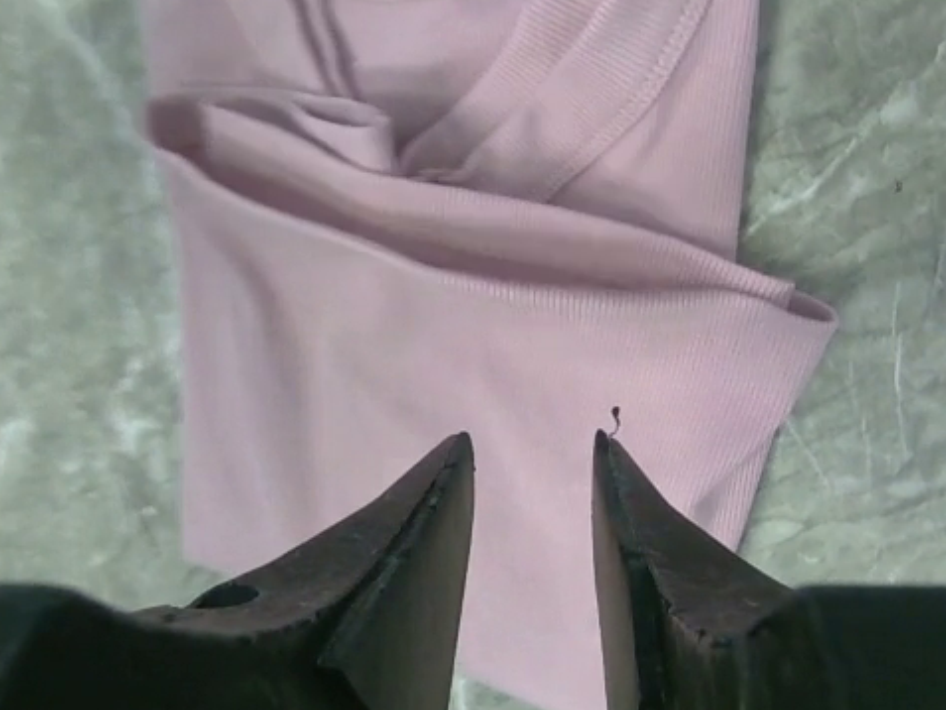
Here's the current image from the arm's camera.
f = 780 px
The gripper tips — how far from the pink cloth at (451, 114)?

4.9 in.

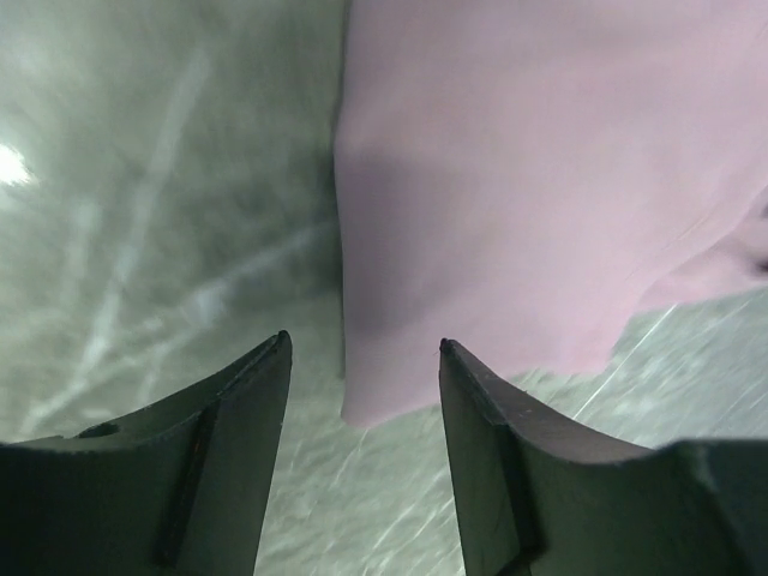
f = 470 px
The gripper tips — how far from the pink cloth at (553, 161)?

4.2 in.

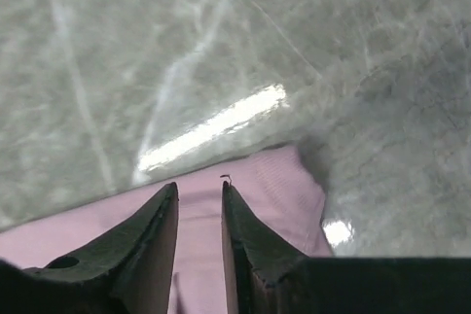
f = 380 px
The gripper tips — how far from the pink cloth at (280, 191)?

2.9 in.

